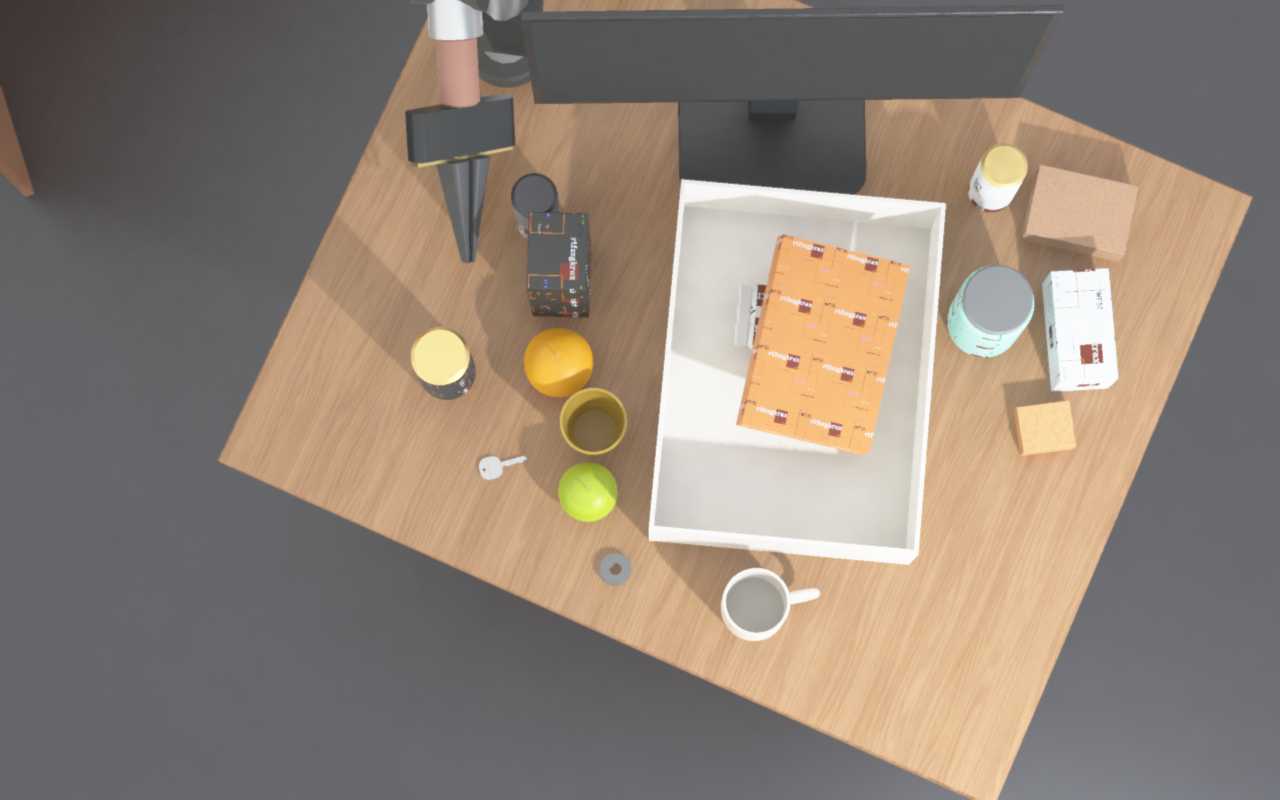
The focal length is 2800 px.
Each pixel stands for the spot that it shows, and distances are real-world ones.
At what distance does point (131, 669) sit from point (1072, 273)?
1.608 metres

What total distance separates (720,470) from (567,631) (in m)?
0.906

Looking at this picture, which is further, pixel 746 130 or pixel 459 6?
pixel 746 130

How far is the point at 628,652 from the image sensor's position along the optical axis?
4086 mm

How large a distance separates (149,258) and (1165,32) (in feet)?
5.120

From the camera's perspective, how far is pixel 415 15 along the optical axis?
423.0 centimetres

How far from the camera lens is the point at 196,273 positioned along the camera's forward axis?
4.172 metres

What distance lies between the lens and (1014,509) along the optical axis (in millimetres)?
3240

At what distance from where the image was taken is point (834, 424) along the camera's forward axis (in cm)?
315.4

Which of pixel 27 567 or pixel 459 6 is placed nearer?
pixel 459 6

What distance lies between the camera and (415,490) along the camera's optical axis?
10.648ft

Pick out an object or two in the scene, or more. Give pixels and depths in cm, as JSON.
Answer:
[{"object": "box", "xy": [1044, 428], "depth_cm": 322.6}, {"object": "cup", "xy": [593, 421], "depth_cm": 325.3}]

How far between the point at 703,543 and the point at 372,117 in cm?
124.8

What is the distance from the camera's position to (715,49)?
2955 millimetres

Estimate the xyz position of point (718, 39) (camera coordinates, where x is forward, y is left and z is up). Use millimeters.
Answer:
(2918, -82, 375)

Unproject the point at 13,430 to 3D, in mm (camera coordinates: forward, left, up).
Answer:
(4137, 924, -45)

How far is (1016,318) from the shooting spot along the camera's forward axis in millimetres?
3126
